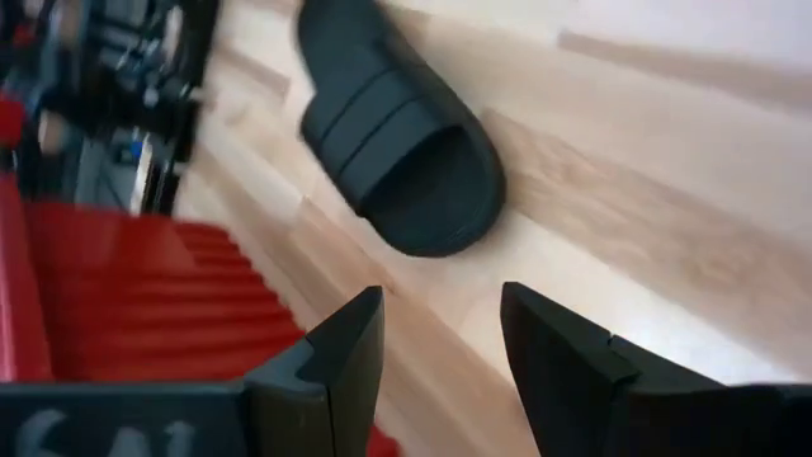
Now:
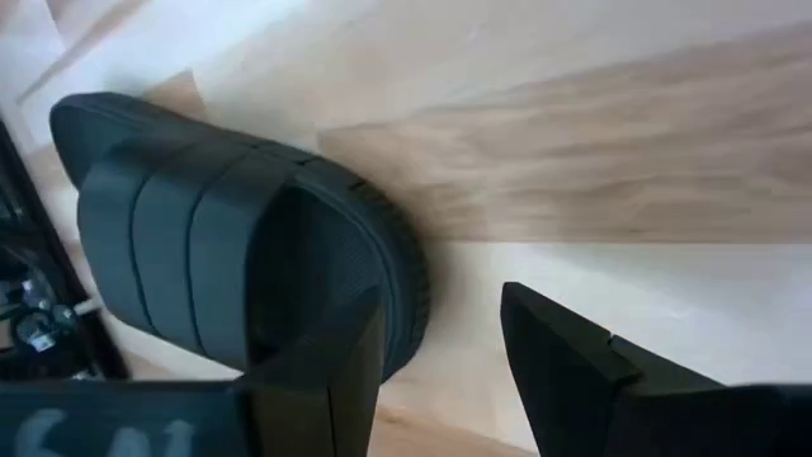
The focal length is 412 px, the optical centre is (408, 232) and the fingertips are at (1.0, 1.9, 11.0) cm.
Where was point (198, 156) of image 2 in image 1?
[422, 77]
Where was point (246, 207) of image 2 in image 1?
[432, 120]
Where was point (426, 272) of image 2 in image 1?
[495, 218]
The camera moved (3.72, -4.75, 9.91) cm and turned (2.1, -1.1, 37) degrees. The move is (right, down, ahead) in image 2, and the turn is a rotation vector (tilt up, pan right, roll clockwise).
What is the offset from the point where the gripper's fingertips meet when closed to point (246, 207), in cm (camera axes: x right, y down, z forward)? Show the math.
Match in image 1: (432, 120)
Lens distortion: small
With the camera's turn undone = (432, 120) rotated by (-2.1, 1.1, -37) degrees = (372, 141)
Disparity in x = 372 - 246 = 126 px
Pixels from centre = 372 - 408 = -36 px
Depth = (focal length * move right - pixels from centre * move ahead) / disparity = (412 * 3.72 - (-36) * 9.91) / 126 = (1532.64 - (-356.76)) / 126 = 1889.4 / 126 = 15.0 cm
Right of the camera = (x - centre x) * depth / focal length = (246 - 408) * 15.0 / 412 = -5.9 cm
Down from the camera = (y - centre y) * depth / focal length = (207 - 232) * 15.0 / 412 = -0.9 cm
From the fingertips = (right, down, depth) - fingertips = (-5.9, -0.9, 15.0) - (1.0, 1.9, 11.0) = (-6.9, -2.8, 4.0) cm
Would the fingertips close on that exact spot? no
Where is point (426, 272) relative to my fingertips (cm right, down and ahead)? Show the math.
Match in image 1: (495, 218)
Lens distortion: small
With the camera's turn undone = (495, 218) rotated by (-2.1, 1.1, -37) degrees = (481, 180)
Disparity in y = 180 - 272 = -92 px
Pixels from centre = 180 - 232 = -52 px
Depth = (focal length * move down - pixels from centre * move ahead) / disparity = (412 * (-4.75) - (-52) * 9.91) / (-92) = (-1957 - (-515.32)) / (-92) = -1441.68 / (-92) = 15.7 cm
Right of the camera = (x - centre x) * depth / focal length = (426 - 408) * 15.7 / 412 = 0.7 cm
Down from the camera = (y - centre y) * depth / focal length = (272 - 232) * 15.7 / 412 = 1.5 cm
From the fingertips = (right, down, depth) - fingertips = (0.7, 1.5, 15.7) - (1.0, 1.9, 11.0) = (-0.3, -0.4, 4.7) cm
Would the fingertips close on that exact spot? no
